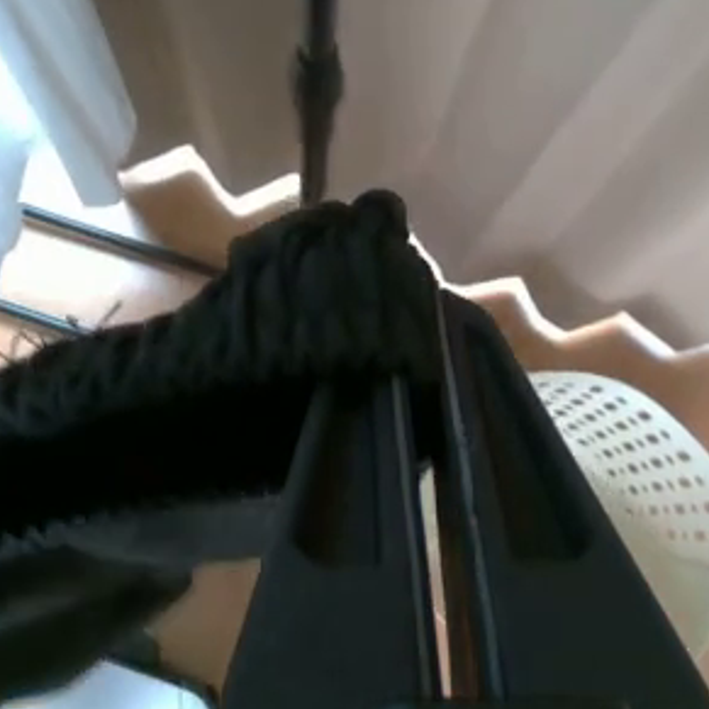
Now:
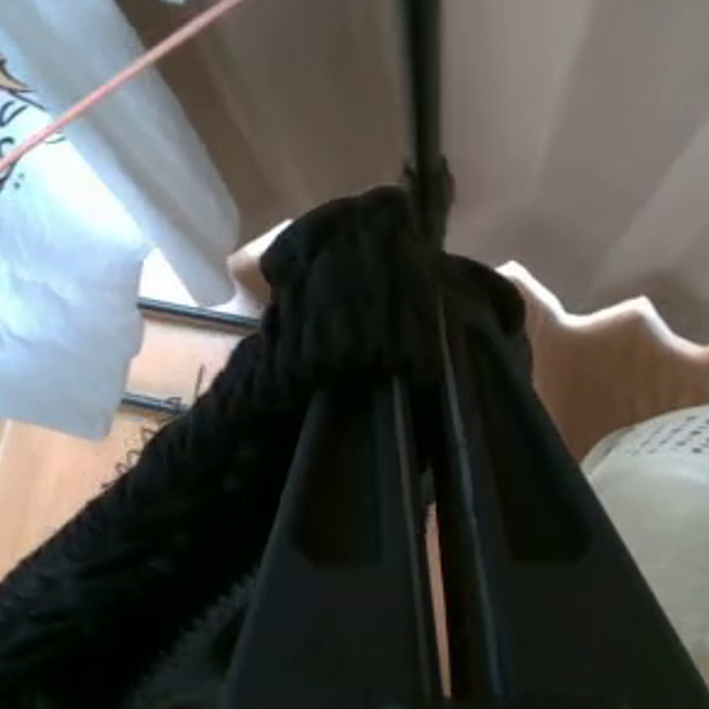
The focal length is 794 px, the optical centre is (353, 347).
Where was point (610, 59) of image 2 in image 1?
[514, 21]
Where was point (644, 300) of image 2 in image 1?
[517, 280]
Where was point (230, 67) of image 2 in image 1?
out of view
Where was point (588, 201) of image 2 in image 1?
[478, 165]
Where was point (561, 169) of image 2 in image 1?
[457, 131]
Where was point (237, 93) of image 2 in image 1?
out of view
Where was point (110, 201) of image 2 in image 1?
[2, 77]
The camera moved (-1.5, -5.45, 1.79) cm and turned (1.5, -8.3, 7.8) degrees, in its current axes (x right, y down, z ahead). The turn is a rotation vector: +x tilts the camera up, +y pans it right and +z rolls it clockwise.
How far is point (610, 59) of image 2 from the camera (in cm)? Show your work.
In image 1: (514, 21)
Lens distortion: small
Corrected for the turn = (514, 21) rotated by (-1.5, 8.3, -7.8) degrees = (589, 6)
Shift in y = 6 - 59 = -53 px
Pixels from centre = 6 - 347 = -341 px
Depth = (focal length × move down - pixels from centre × move ahead) / shift = (794 × (-5.45) - (-341) × 1.79) / (-53) = (-4327.3 - (-610.39)) / (-53) = -3716.91 / (-53) = 70.1 cm
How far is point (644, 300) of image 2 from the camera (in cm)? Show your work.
In image 1: (517, 280)
Lens distortion: small
Corrected for the turn = (517, 280) rotated by (-1.5, 8.3, -7.8) degrees = (631, 268)
Shift in y = 268 - 300 = -32 px
Pixels from centre = 268 - 347 = -79 px
Depth = (focal length × move down - pixels from centre × move ahead) / shift = (794 × (-5.45) - (-79) × 1.79) / (-32) = (-4327.3 - (-141.41)) / (-32) = -4185.89 / (-32) = 130.8 cm
